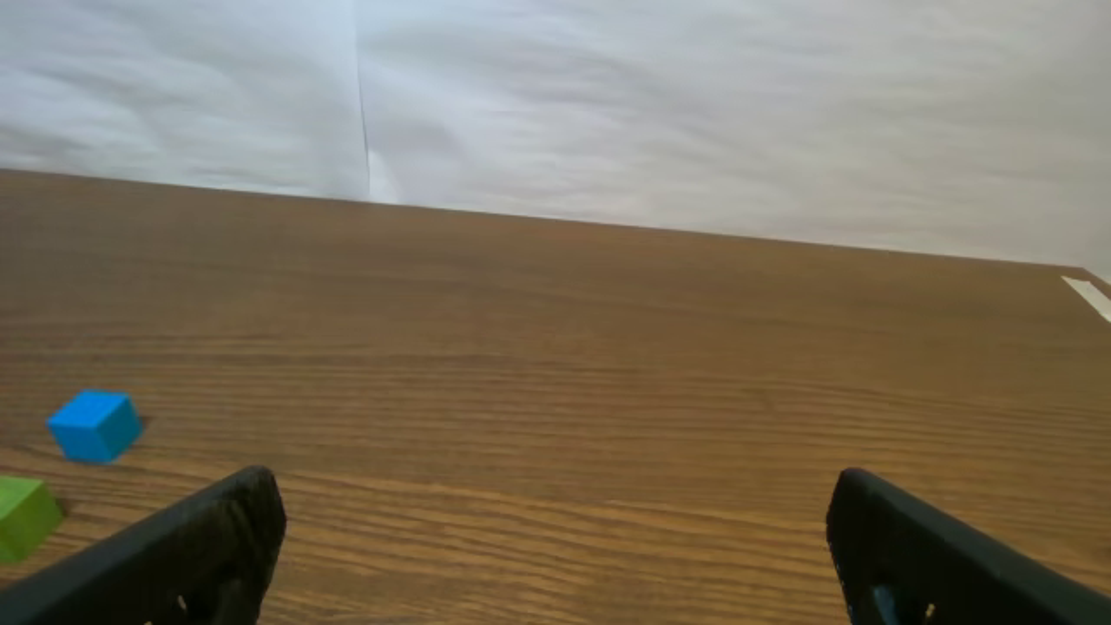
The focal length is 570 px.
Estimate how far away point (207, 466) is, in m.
0.311
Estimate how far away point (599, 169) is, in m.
0.593
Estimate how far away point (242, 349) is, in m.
0.400
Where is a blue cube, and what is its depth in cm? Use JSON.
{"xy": [94, 426], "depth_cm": 29.6}
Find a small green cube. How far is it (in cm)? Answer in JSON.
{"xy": [28, 506], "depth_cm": 25.5}
